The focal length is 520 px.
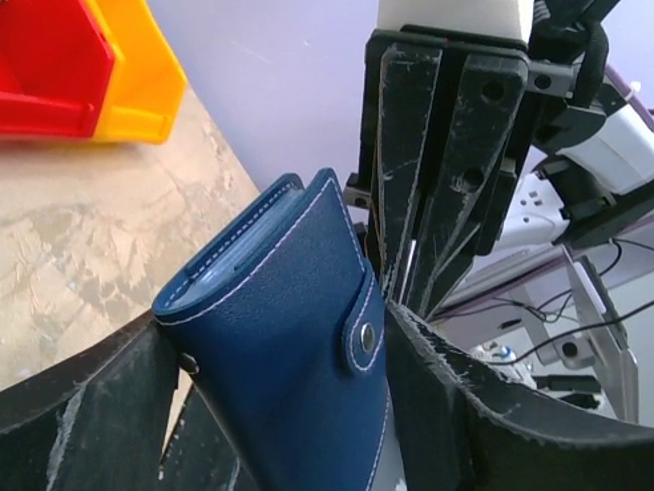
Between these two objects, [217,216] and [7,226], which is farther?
[217,216]

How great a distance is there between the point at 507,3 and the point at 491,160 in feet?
0.185

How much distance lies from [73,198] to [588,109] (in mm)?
355

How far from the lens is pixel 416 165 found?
20.2cm

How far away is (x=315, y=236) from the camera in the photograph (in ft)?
0.483

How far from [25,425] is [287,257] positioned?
0.079 metres

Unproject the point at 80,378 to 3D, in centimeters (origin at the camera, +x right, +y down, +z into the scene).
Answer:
(-4.3, 2.3, 9.0)

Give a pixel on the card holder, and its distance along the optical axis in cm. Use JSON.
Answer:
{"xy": [289, 359], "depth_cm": 14.0}

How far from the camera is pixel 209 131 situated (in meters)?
0.707

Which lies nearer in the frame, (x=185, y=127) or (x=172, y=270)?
(x=172, y=270)

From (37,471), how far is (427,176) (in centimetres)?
16.9

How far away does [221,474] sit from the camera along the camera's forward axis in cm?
39.1

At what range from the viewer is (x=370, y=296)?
0.561ft

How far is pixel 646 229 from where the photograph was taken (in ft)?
2.617

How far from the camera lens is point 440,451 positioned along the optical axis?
8.4cm

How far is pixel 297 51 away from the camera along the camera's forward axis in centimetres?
71.4

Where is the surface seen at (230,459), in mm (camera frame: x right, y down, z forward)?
(-76, 168, 409)

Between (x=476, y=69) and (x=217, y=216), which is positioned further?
(x=217, y=216)
